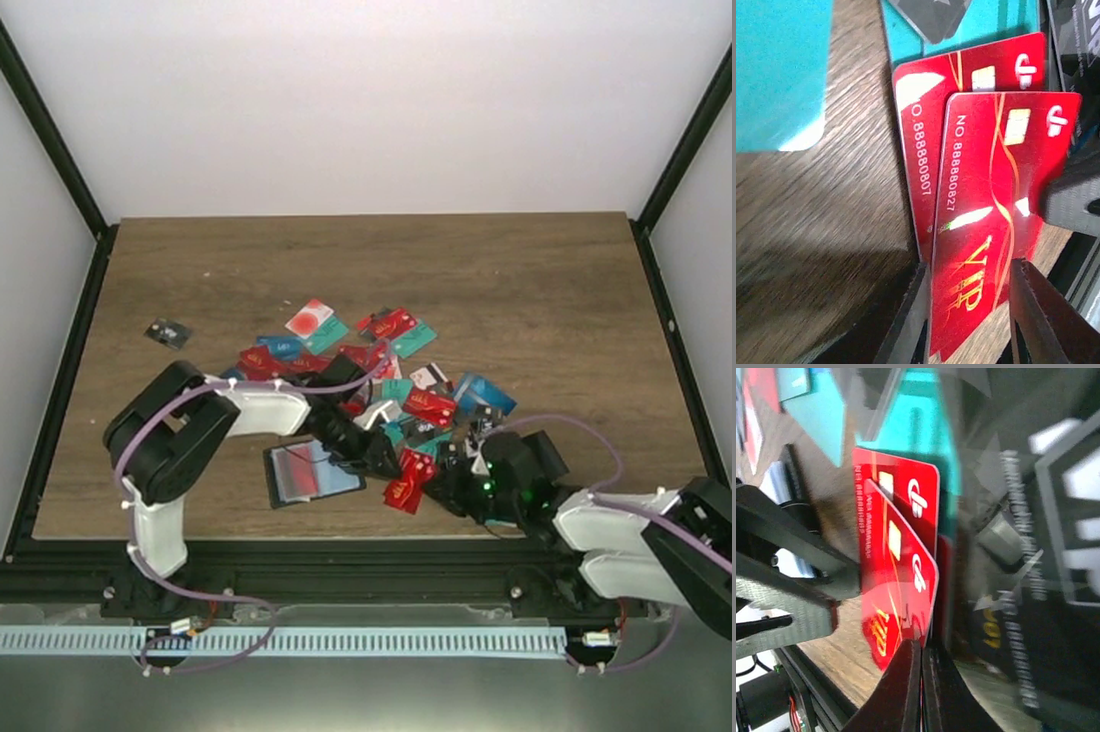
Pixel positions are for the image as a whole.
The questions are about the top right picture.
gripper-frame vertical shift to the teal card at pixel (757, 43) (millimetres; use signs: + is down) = -66
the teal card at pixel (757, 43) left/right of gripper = left
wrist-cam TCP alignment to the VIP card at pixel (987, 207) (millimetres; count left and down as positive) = (-5, -12)
